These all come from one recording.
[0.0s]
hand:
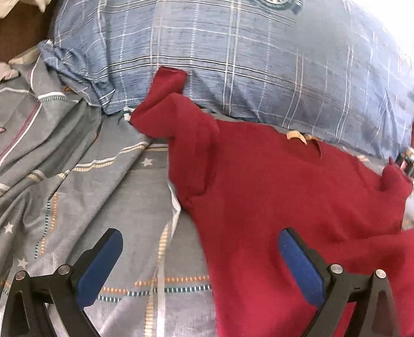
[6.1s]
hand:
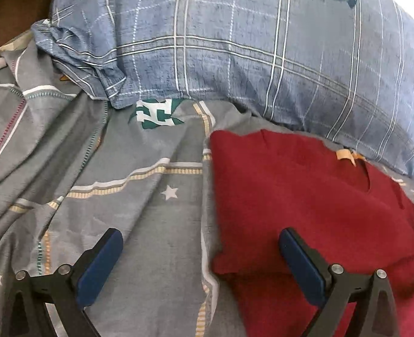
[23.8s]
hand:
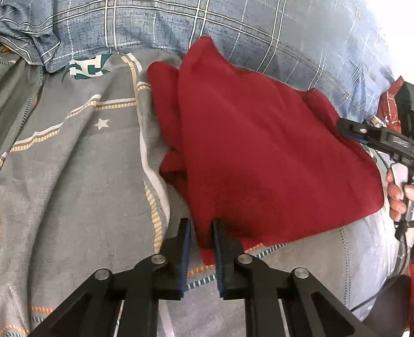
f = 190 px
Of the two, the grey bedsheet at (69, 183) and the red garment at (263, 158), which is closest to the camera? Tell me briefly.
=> The grey bedsheet, by the look of it.
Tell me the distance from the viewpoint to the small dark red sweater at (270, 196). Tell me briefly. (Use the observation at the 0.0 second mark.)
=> About 20.4 cm.
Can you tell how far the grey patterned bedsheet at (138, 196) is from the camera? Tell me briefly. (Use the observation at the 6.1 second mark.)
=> That's 14.9 cm.
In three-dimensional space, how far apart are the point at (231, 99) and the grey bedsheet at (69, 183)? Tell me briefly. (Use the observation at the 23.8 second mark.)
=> Straight line: 16.8 cm.
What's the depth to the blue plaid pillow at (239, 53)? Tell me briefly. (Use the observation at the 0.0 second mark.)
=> Approximately 31.1 cm.
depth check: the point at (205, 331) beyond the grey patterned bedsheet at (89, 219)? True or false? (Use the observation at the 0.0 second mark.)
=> false
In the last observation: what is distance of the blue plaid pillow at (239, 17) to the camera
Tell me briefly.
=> It's 24.4 cm away.
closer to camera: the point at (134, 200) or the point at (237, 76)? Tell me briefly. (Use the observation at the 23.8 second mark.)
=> It looks like the point at (134, 200) is nearer.
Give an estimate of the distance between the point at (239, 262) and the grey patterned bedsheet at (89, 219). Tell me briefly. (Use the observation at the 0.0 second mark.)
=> They're about 15.2 cm apart.
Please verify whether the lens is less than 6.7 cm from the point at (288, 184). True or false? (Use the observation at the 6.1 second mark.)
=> false
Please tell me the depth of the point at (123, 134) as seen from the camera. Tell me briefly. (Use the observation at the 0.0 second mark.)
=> I'd estimate 28.6 cm.
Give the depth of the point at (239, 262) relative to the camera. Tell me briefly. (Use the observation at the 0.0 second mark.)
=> Roughly 15.1 cm from the viewpoint.
